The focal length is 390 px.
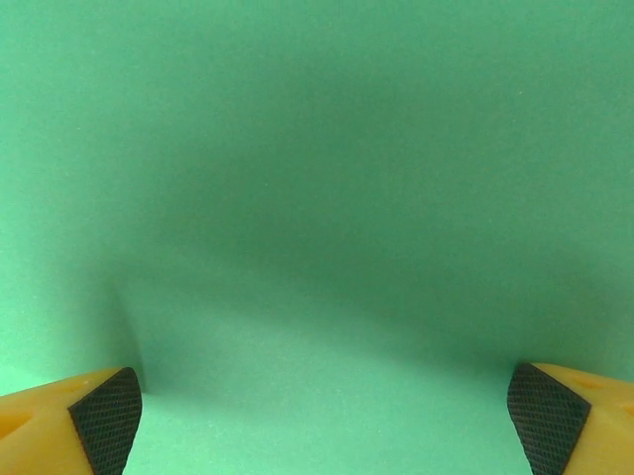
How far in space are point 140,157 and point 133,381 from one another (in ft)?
0.170

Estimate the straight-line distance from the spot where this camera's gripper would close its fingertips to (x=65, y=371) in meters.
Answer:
0.066

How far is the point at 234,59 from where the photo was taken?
0.235 ft

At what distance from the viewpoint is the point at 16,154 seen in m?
0.080

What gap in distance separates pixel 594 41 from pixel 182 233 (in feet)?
0.281

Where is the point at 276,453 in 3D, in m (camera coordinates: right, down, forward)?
(-0.011, 0.056, 0.103)

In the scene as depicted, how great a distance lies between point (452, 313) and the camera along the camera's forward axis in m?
0.087

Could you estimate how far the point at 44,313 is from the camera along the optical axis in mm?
92

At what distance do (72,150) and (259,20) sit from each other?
46 mm

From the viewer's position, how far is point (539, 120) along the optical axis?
7.2 cm

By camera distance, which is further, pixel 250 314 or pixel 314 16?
pixel 250 314

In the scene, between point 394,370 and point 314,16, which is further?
point 394,370

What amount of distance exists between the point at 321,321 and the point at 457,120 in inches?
1.99

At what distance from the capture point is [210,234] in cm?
8.3

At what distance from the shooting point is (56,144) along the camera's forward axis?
7.9 centimetres

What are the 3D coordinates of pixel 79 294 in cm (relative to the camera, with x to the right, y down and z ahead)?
(-5.5, 1.2, 9.0)

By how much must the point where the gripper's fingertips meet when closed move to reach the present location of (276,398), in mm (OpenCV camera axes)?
(-12, 5, 4)

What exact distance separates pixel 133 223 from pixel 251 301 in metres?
0.030

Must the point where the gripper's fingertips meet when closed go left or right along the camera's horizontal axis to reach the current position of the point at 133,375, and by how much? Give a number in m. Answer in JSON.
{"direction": "left", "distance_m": 0.045}

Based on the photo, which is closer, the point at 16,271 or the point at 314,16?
the point at 314,16

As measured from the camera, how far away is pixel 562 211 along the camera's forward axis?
7.8 cm

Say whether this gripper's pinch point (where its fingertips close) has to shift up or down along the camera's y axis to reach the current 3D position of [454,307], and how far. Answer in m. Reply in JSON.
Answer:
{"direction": "up", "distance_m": 0.020}

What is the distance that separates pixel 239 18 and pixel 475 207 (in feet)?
0.187

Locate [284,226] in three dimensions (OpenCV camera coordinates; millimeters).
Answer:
(-7, -3, 82)

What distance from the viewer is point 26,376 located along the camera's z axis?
0.325 feet
